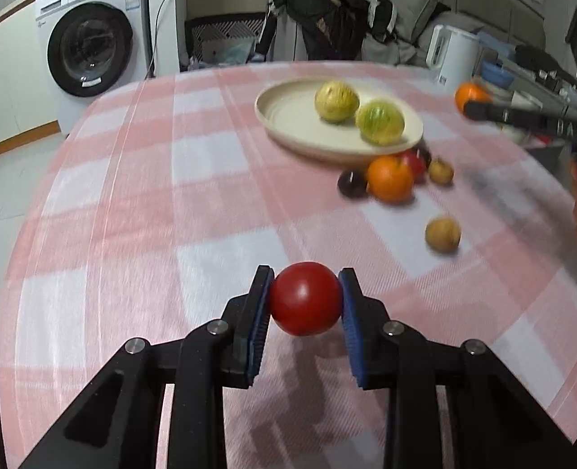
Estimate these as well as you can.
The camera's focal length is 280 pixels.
### Say the depth of the surface at [319, 95]. (in centimeters) Format: JSON
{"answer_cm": 28.9}

### How far is the red tomato at [305, 298] from where the picture was taken in centimeters? Format: JSON
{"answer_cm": 10.2}

### How far from the checked tablecloth at [142, 200] is the surface at [415, 340] in centimeters? Format: JSON
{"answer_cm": 23.4}

### What's the depth to the checked tablecloth at [142, 200] in centimeters? Format: JSON
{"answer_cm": 22.3}

### Need depth of the surface at [365, 402] from the camera. (in centimeters) Format: JSON
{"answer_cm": 12.9}

### I'm trying to figure out how much farther back the surface at [379, 226] is than the surface at [415, 340]. Any idea in centimeters? Format: JSON
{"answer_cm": 14.4}

